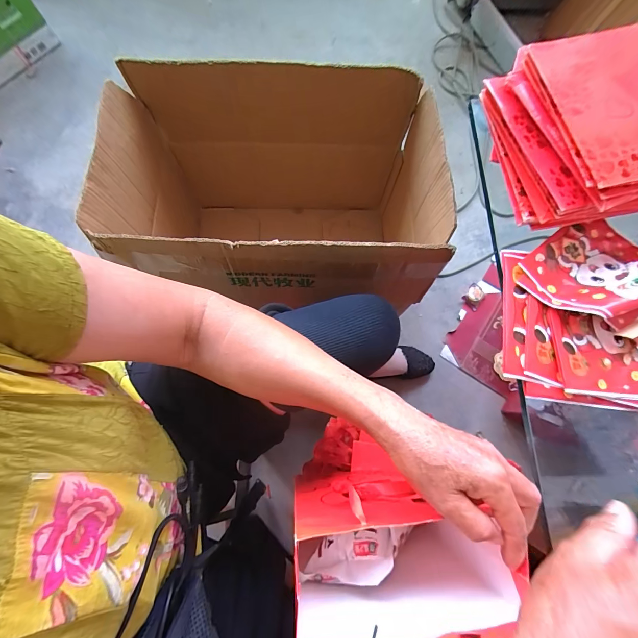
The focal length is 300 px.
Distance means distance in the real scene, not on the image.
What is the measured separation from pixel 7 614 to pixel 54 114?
1.411 metres

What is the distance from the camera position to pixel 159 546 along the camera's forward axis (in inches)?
11.66

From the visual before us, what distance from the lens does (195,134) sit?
683 mm

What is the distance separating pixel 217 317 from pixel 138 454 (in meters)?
0.138

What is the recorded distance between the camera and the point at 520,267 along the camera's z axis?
35.3 centimetres

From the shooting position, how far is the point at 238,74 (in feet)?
1.779

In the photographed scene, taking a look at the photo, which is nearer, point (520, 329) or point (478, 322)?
point (520, 329)

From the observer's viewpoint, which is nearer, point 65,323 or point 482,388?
point 65,323

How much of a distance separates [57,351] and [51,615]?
0.535ft

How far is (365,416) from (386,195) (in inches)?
28.97

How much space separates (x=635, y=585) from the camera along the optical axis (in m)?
0.158

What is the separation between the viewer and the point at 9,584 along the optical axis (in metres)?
0.172

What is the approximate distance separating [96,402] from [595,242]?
1.826 feet

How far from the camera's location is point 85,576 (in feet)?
0.682

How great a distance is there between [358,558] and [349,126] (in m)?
0.755

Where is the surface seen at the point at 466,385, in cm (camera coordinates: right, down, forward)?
(39.0, 17.7, 80.3)

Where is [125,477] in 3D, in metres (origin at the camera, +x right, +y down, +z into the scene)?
(-0.159, 0.130, 0.248)

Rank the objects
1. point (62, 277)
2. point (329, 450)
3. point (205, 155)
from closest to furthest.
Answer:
point (62, 277), point (329, 450), point (205, 155)

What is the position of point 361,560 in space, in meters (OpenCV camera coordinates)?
(0.041, 0.233, 0.292)

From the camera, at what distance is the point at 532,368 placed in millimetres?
319

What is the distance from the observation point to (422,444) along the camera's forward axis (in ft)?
0.796

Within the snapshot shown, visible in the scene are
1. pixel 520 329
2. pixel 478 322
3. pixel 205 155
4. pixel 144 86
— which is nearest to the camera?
pixel 520 329

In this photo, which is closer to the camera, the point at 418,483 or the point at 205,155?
the point at 418,483
